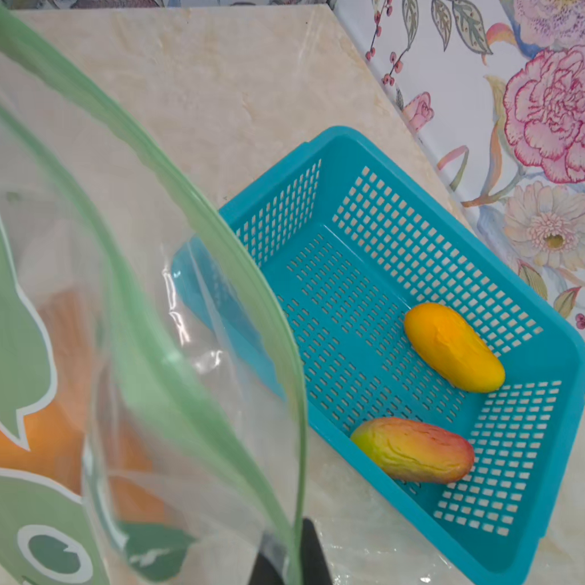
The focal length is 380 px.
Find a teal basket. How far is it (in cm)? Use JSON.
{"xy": [357, 248], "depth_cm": 47.0}
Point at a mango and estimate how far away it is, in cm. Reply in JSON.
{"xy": [448, 343], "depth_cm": 40.8}
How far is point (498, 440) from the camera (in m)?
0.39
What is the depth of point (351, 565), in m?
0.35
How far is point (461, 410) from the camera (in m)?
0.44
